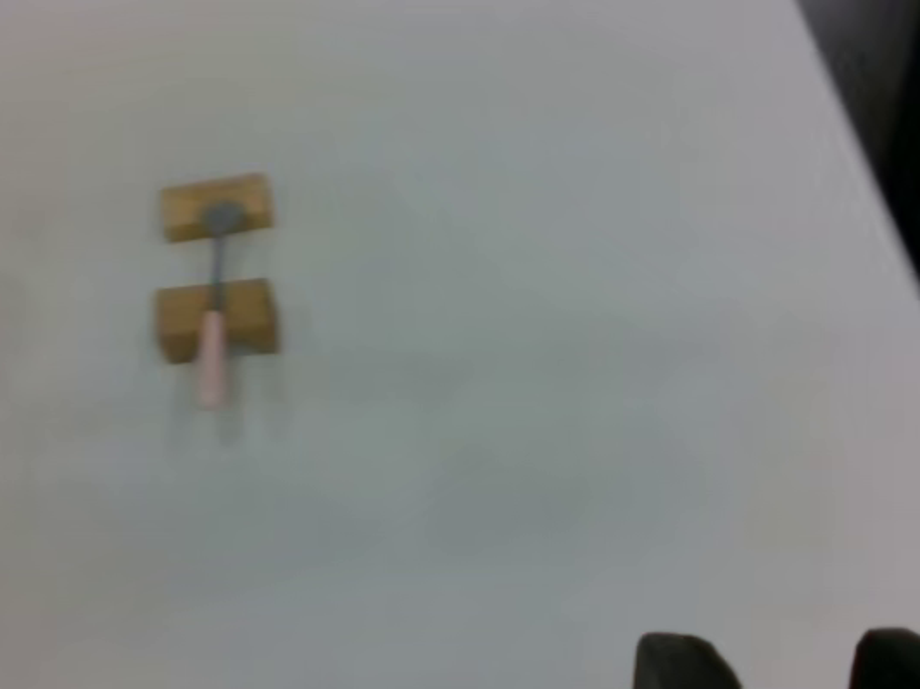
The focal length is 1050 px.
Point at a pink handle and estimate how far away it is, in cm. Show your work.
Pixel: (213, 341)
Opposite edges: (213, 311), (213, 408)
Size in the image = 408 − 311 = 97 px
Real size ≈ 4.7 cm
Depth = focal length × real size ÷ size in the image = 1050 × 4.7 ÷ 97 = 50.9 cm
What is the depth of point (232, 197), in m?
0.558
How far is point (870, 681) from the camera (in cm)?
12.1
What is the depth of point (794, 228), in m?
0.529
